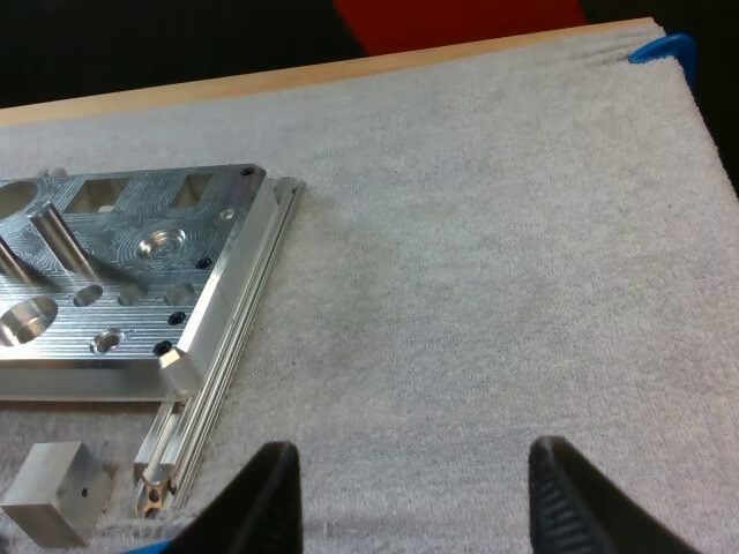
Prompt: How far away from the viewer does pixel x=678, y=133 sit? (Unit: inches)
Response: approximately 20.7 inches

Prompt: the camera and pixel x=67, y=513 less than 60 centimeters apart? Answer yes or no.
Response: yes

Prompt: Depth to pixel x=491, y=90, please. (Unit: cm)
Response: approximately 62.2 centimeters

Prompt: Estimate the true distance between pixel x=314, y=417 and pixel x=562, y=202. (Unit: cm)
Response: approximately 23.3 centimeters

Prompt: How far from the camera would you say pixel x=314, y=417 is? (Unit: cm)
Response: approximately 40.8 centimeters

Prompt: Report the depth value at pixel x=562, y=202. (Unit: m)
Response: approximately 0.498 meters

